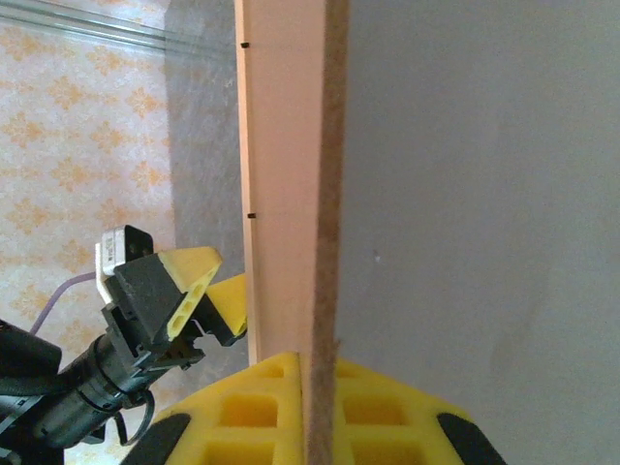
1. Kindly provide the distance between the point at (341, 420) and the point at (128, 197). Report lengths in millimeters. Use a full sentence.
In the real scene, the point at (341, 420) and the point at (128, 197) are separated by 739 millimeters, point to point.
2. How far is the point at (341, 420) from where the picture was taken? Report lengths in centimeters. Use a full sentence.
In camera coordinates, the point at (341, 420) has a depth of 6.2 centimeters.
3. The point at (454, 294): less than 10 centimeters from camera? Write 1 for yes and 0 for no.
0
